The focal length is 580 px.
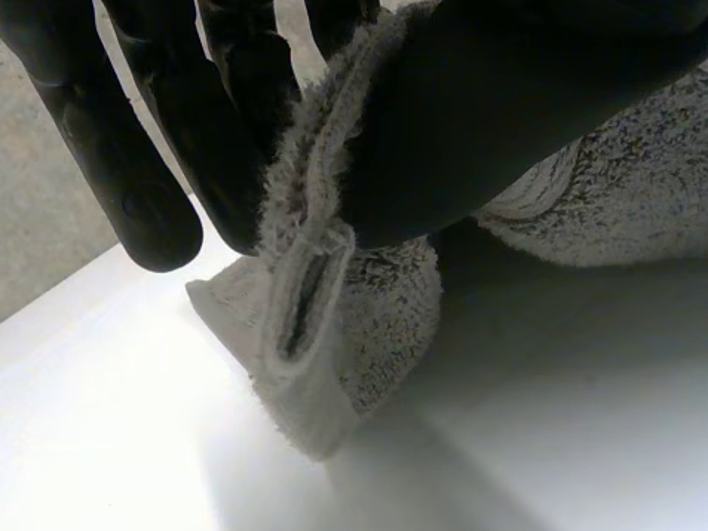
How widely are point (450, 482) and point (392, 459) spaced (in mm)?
27

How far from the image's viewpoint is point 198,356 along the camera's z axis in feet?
1.173

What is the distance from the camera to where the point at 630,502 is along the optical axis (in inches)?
6.67

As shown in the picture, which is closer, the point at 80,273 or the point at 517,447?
the point at 517,447

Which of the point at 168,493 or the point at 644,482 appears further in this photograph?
the point at 168,493

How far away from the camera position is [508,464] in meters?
0.197

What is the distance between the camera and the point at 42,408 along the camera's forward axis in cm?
40.5

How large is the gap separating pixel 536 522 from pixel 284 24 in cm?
64.5

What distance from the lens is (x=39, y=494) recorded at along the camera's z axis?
317 millimetres

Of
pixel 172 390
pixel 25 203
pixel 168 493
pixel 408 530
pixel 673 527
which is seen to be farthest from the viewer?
pixel 25 203

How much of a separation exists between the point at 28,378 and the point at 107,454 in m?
0.199

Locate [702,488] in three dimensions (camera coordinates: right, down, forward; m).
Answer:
(0.095, 0.061, 0.164)

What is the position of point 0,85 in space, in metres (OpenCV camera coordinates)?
(-0.365, -0.187, 0.577)

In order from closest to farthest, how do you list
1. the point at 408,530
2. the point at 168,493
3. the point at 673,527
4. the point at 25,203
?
1. the point at 673,527
2. the point at 408,530
3. the point at 168,493
4. the point at 25,203

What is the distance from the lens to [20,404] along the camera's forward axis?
17.00 inches

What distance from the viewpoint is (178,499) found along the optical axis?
259 mm

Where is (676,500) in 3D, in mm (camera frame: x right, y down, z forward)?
(88, 65, 165)

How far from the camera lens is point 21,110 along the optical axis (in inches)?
23.30

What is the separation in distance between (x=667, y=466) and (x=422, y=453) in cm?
7.9

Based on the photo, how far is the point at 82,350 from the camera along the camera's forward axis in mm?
455

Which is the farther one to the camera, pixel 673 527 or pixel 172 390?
pixel 172 390

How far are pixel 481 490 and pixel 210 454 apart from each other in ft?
0.453

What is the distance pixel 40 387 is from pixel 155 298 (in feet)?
0.358
